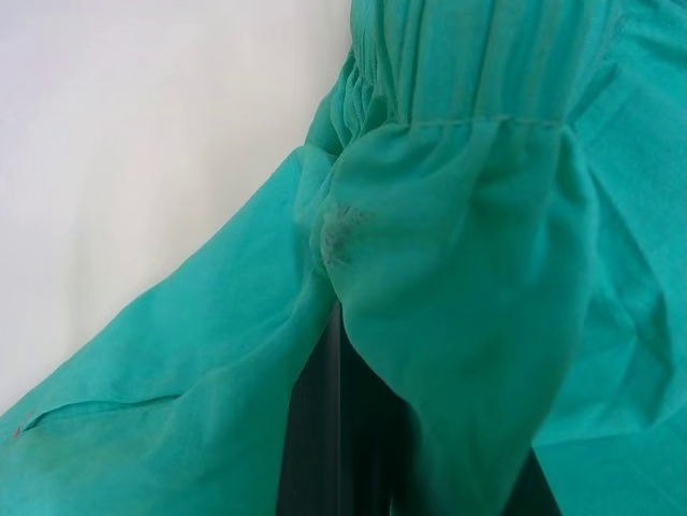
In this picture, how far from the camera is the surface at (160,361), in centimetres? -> 12.5
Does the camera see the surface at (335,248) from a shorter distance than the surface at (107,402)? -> Yep.
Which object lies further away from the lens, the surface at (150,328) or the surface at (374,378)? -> surface at (150,328)
